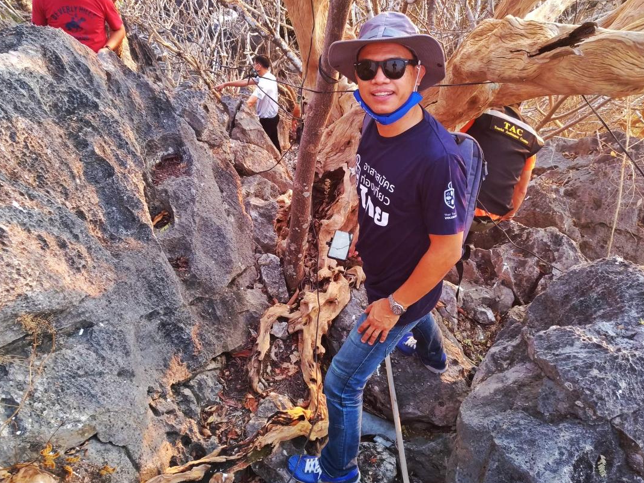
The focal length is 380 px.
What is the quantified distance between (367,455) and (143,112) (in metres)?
2.97

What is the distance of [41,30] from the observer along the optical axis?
2335mm

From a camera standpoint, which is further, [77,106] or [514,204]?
[514,204]

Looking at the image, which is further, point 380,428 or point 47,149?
point 380,428

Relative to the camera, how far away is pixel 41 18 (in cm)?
333

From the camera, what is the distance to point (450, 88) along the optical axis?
3.18m

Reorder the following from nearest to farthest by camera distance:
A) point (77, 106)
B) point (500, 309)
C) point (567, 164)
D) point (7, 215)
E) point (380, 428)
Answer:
point (7, 215)
point (77, 106)
point (380, 428)
point (500, 309)
point (567, 164)

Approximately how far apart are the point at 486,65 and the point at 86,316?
299 centimetres

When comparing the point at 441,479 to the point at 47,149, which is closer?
the point at 47,149

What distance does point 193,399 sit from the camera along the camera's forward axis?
2.51 metres

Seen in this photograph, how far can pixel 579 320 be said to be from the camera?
2499 millimetres

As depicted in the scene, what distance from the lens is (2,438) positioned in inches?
64.7

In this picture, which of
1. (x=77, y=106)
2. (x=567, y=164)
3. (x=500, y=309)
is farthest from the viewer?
(x=567, y=164)

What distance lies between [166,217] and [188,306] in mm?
674

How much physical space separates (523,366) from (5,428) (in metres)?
2.80

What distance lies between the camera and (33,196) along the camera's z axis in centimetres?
199

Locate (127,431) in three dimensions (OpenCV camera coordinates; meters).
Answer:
(-1.05, 1.03, 2.04)

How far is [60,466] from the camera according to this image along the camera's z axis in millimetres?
1803

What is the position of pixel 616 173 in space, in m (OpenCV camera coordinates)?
(3.79, -0.87, 5.05)

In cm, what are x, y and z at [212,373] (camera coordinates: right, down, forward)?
(-79, 94, 272)

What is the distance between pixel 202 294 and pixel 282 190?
2.28 metres

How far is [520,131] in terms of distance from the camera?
2728 mm

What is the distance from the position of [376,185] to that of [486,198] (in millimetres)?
1392
